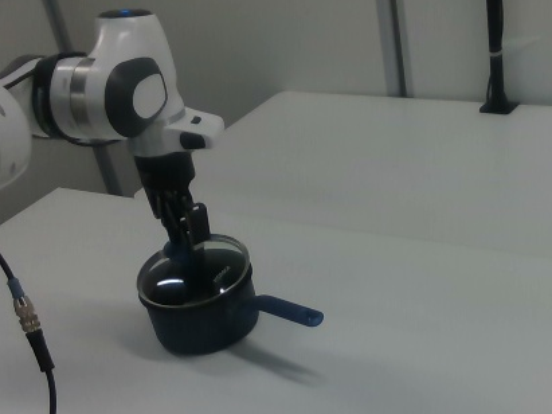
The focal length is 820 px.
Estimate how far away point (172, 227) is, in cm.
121.4
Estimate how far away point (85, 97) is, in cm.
94.4
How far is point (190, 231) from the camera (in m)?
1.135
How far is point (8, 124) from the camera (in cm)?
75.5
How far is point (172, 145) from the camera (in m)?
1.075
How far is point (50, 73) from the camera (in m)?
0.960
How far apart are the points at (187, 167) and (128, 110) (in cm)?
17.2
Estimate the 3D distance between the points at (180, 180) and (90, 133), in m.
0.163
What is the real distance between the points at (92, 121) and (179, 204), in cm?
20.0
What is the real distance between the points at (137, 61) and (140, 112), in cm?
6.5
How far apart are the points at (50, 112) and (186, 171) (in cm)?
20.5
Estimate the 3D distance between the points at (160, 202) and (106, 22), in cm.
26.7
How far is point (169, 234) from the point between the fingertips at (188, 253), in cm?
4.0
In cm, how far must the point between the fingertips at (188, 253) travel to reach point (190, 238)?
7.2
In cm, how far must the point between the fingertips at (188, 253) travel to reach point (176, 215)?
8.6
